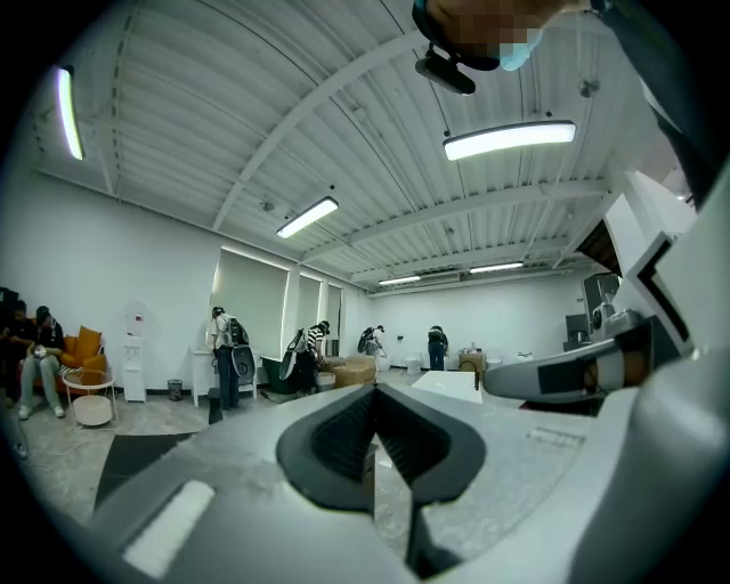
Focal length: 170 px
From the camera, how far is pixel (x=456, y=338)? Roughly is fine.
approx. 425 cm
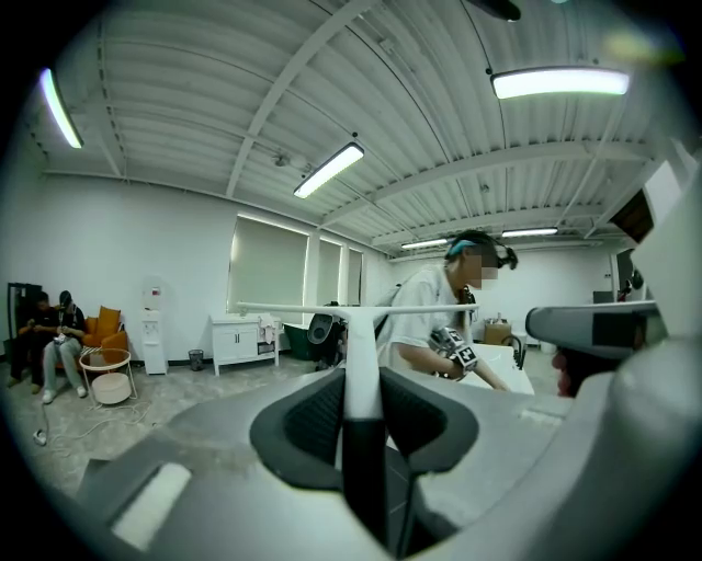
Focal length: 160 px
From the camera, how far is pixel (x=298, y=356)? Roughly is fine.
approx. 262 cm
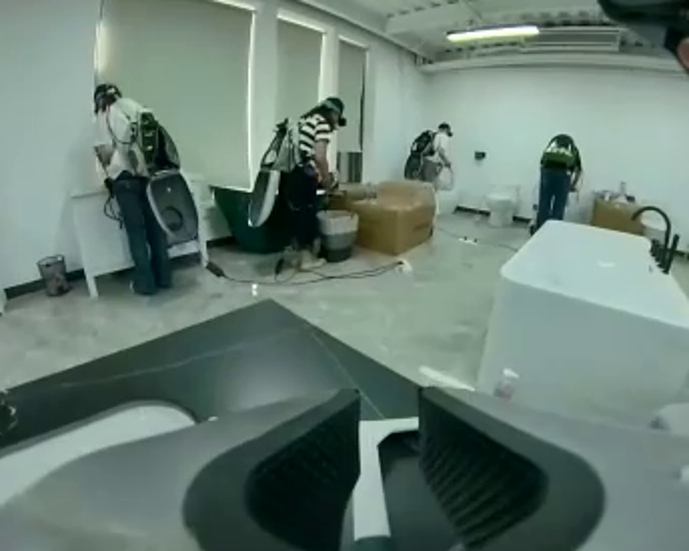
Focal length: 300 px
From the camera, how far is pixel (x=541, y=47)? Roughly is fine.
approx. 260 cm
